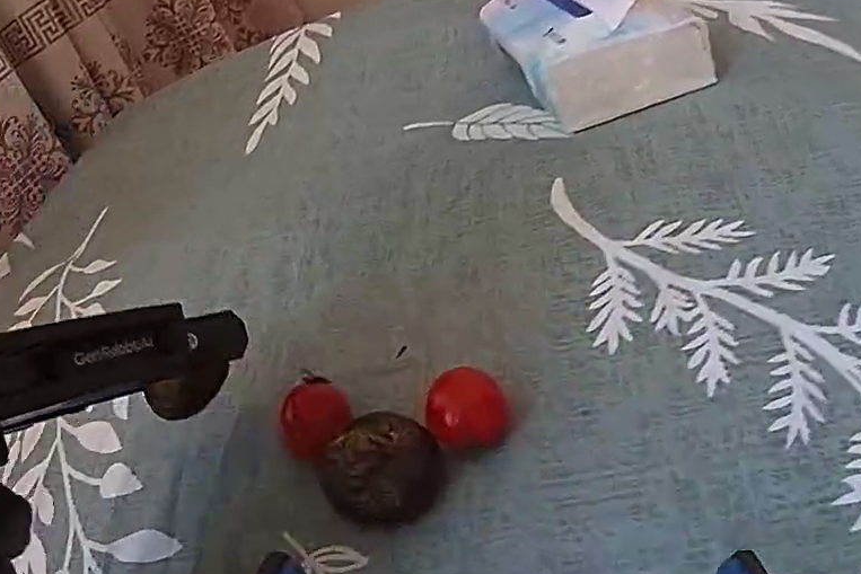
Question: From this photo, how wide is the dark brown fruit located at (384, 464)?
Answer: 3.8 centimetres

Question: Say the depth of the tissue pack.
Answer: 30.5 centimetres

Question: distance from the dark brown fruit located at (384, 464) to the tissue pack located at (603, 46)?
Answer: 22.6 centimetres

